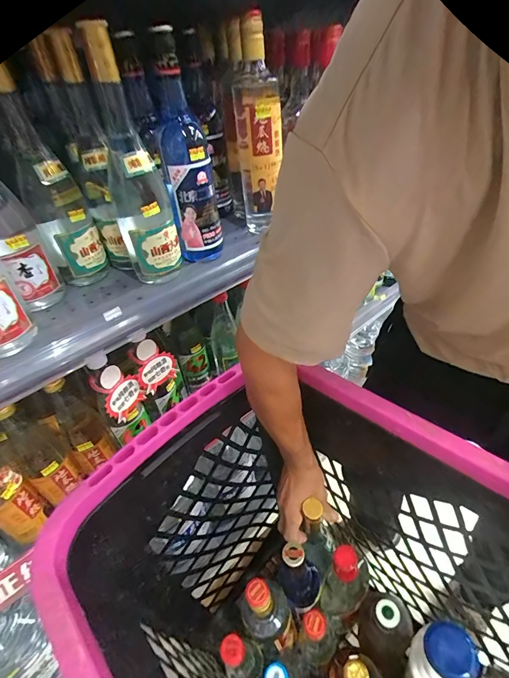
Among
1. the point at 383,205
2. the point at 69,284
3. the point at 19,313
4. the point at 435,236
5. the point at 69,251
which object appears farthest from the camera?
the point at 69,284

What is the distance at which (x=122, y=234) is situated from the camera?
0.468m

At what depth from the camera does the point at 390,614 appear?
45.1 cm

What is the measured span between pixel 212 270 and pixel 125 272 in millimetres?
125

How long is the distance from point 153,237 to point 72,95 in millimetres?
174

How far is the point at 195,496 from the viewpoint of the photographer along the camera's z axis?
1.645ft

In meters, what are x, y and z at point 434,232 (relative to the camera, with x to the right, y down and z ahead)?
(0.113, -0.067, 0.218)

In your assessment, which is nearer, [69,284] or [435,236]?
[435,236]

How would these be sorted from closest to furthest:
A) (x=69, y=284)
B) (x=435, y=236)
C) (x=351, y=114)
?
(x=351, y=114)
(x=435, y=236)
(x=69, y=284)

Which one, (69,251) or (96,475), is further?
(69,251)

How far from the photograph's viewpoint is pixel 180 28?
448mm

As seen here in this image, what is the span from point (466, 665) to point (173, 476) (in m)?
0.381

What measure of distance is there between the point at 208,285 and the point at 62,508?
1.060 ft

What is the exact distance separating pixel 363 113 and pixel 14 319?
0.385m

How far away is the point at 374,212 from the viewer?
20.2cm

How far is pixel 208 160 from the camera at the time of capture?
443 mm

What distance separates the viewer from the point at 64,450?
529 millimetres

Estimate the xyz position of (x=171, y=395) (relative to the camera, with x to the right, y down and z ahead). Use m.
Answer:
(-0.147, 0.099, 0.610)

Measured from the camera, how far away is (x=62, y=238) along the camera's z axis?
1.428ft

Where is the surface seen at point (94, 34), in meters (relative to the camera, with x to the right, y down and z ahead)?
(-0.149, -0.283, 0.322)

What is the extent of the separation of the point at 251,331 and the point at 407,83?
0.210 m

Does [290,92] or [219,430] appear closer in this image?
[219,430]

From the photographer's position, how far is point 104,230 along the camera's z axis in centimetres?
47.2
